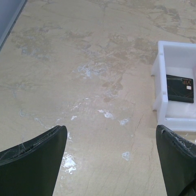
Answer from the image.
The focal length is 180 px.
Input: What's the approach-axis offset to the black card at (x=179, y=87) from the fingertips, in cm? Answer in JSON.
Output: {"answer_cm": 21.6}
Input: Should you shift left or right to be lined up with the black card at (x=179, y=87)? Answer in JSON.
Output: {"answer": "right"}
